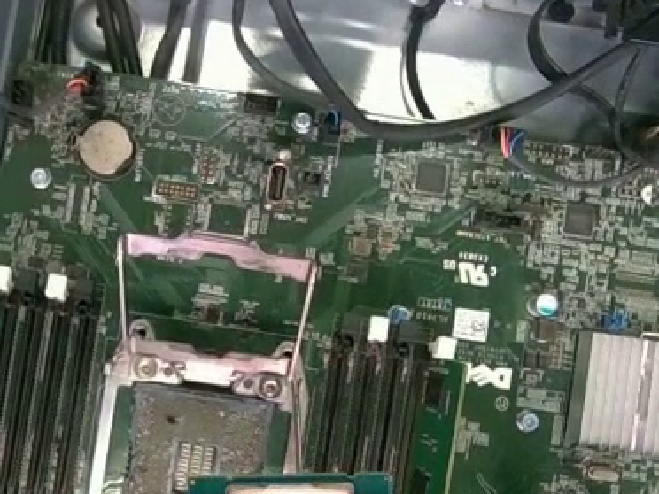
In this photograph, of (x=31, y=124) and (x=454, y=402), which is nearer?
(x=454, y=402)

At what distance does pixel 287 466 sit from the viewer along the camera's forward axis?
0.833 ft

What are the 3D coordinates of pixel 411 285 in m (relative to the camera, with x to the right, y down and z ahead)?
(0.030, 0.015, 0.269)

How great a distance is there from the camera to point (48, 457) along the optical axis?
9.66 inches

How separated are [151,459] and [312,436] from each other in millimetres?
60

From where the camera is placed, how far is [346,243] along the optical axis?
26.8 centimetres

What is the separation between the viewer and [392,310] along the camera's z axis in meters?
0.26

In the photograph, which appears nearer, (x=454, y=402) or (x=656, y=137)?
(x=454, y=402)

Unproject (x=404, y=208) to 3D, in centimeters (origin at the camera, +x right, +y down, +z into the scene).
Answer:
(2.8, -1.4, 27.2)

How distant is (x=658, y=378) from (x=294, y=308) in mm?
134

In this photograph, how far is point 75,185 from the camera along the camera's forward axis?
0.847ft

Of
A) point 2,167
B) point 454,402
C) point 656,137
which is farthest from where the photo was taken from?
point 656,137

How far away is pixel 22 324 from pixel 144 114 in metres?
0.09

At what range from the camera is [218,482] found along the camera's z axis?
0.15 meters

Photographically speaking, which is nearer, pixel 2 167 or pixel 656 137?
pixel 2 167

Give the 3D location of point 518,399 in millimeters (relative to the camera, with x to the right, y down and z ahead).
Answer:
(70, 57, 269)

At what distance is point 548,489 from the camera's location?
0.27 m

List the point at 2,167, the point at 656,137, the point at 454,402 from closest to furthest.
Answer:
the point at 454,402 < the point at 2,167 < the point at 656,137

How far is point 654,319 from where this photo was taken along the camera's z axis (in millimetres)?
278

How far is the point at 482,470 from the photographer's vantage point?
0.869 ft

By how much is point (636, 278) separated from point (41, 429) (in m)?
0.23

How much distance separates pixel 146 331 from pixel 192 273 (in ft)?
0.09

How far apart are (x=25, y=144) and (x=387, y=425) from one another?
172mm
